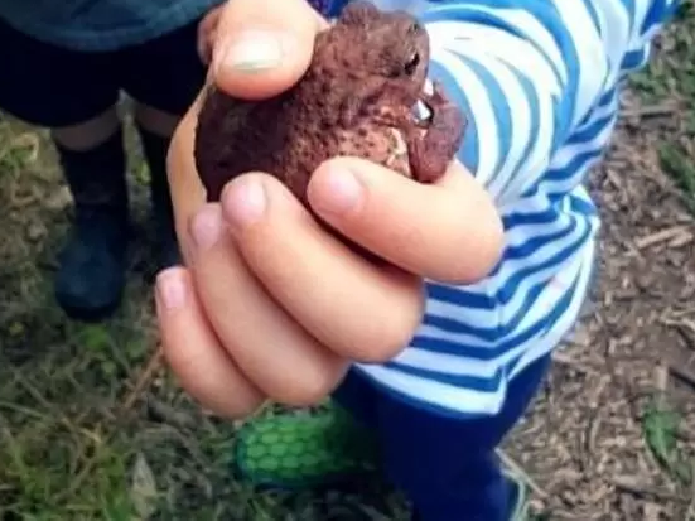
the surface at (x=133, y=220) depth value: 2856 mm
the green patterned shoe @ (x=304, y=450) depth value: 2569 mm
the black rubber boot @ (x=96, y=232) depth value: 2737 mm
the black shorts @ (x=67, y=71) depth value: 2452 mm
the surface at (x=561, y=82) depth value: 1665 mm
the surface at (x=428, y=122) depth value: 1474 mm
